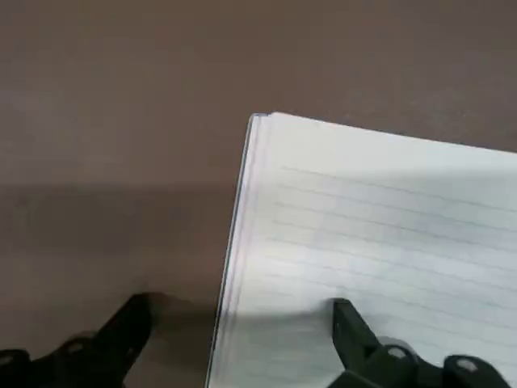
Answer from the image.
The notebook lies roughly 3 in from the fingertips.
